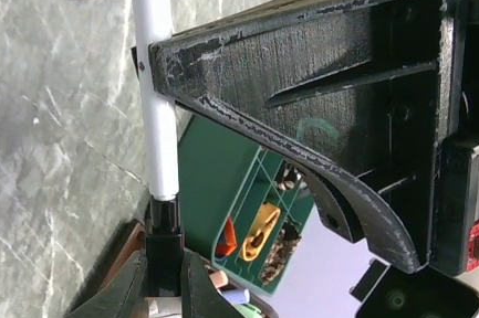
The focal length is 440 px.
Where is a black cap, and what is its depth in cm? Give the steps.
Position in the image: (164, 236)
Opposite edges: (164, 201), (164, 296)
Size in the image = 296 − 201 = 95 px
Real size ≈ 3.1 cm
Depth = focal length × real size / size in the image = 440 × 3.1 / 95 = 14.4 cm
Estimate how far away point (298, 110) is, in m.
0.130
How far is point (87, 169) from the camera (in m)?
0.337
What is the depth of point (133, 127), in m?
0.365
